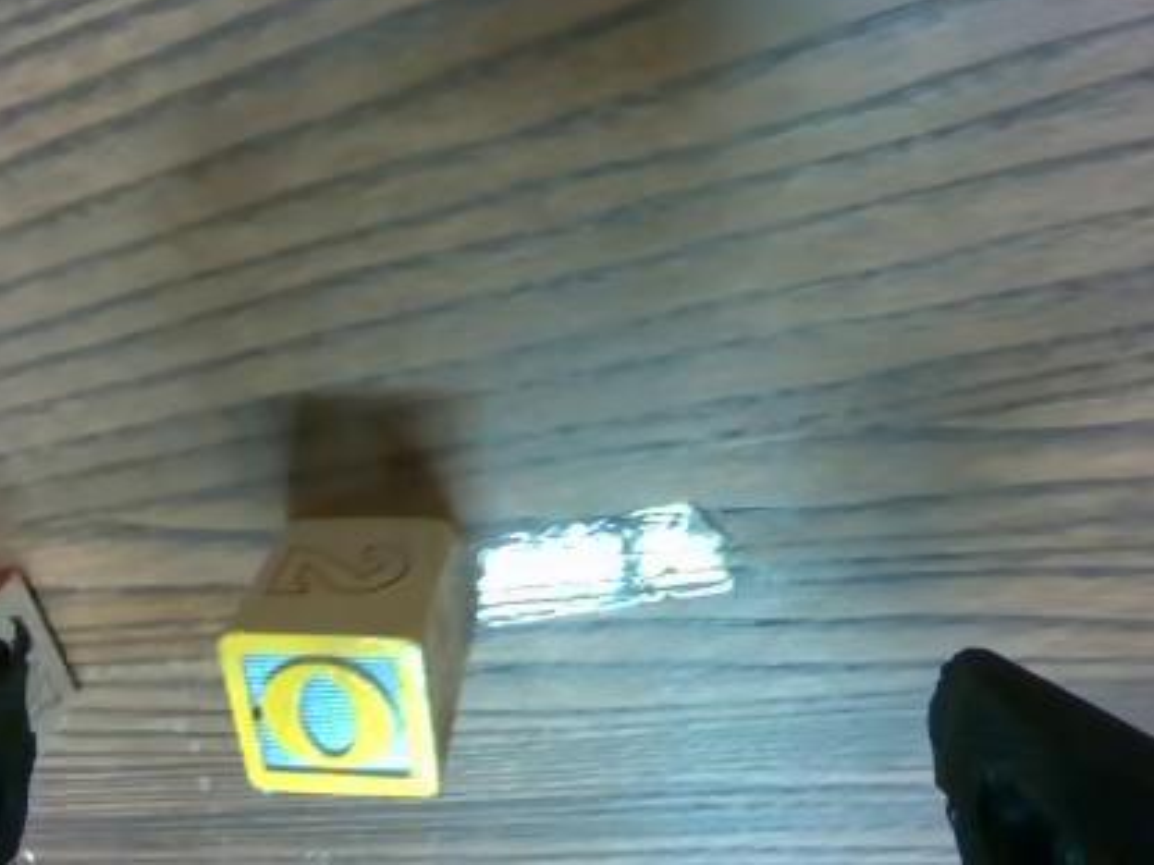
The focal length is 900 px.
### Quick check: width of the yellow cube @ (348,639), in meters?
About 0.036 meters.

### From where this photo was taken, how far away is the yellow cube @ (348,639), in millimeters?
About 125 millimeters.

